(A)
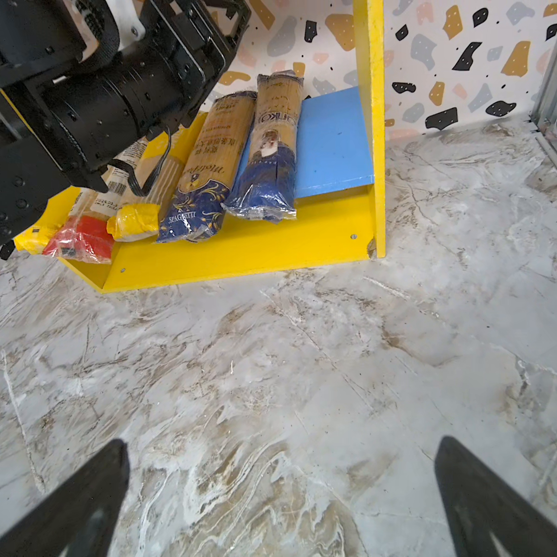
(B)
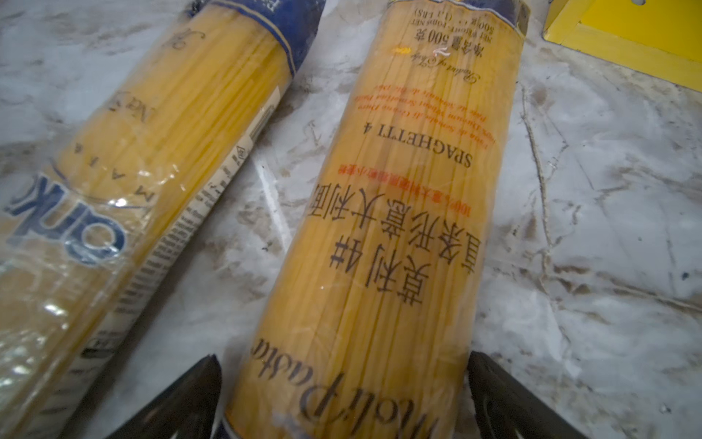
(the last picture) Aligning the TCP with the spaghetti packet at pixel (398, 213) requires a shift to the right.
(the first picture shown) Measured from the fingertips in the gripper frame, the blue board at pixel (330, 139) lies 0.068 m right, 0.052 m up and 0.381 m forward.
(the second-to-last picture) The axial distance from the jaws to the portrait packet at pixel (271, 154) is 0.326 m.
